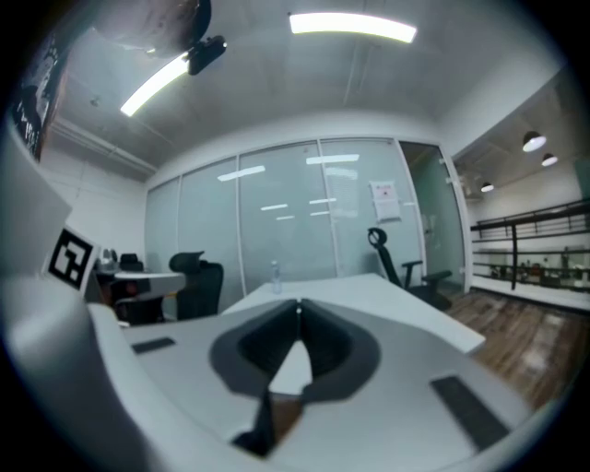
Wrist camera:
Input: the depth at the spot at pixel (252, 191)?
A) 3.5 m B) 2.4 m C) 1.6 m D) 5.2 m
Output: C)
Input: Would you say the spot at pixel (236, 271) sits under 1 m away from the camera?
A) No B) Yes
Output: A)
Input: Checking: how far is the spot at pixel (401, 192) from my camera right now?
A) 2.6 m B) 1.4 m
Output: B)
Input: Estimate how far from the lens the spot at pixel (185, 211) is.
A) 1.7 m B) 0.8 m C) 1.2 m D) 0.6 m
Output: A)
Input: I want to know how far the spot at pixel (264, 251) is from the camera.
A) 1.5 m B) 0.9 m C) 4.2 m D) 2.5 m
Output: A)
